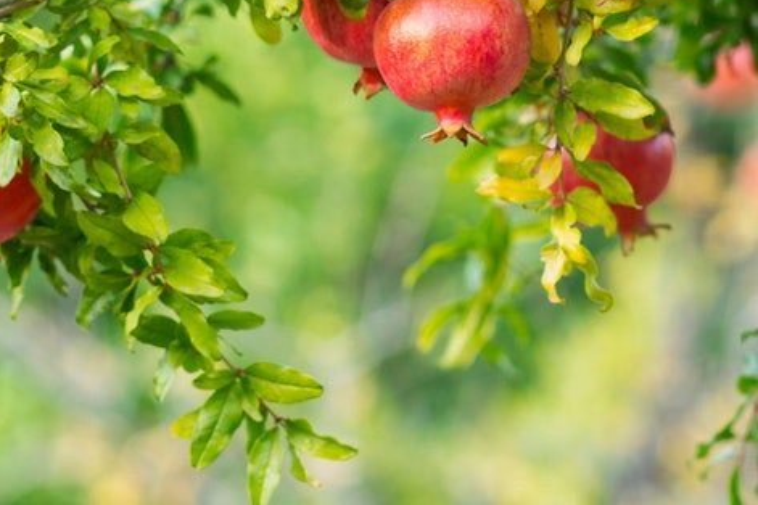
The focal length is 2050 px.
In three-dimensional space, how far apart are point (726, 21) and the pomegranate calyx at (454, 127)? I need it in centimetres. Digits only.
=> 45.8
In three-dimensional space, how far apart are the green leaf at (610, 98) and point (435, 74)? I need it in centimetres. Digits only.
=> 11.4
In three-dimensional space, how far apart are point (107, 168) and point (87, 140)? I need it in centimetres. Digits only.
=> 1.9
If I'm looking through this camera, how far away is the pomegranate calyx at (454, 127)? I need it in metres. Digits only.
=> 1.010
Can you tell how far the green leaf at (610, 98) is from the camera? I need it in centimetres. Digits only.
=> 106.2
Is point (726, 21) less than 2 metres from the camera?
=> Yes.
